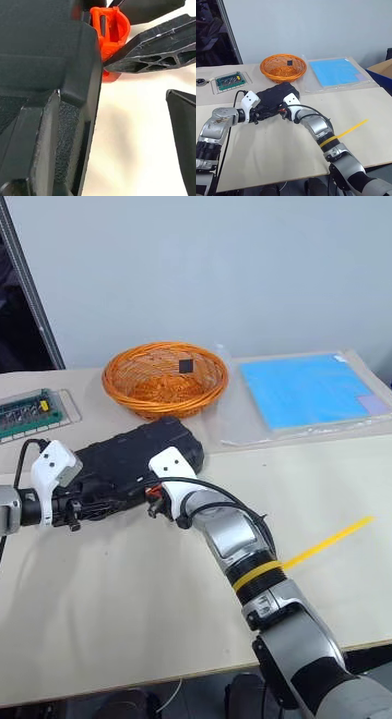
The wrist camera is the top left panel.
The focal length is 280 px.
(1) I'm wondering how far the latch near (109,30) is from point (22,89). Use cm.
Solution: About 6 cm
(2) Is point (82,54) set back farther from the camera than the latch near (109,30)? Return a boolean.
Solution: False
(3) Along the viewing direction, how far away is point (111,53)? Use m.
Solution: About 0.15 m
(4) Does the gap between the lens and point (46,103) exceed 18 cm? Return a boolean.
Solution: False
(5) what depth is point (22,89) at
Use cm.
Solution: About 11 cm
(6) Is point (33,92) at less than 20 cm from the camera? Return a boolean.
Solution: True
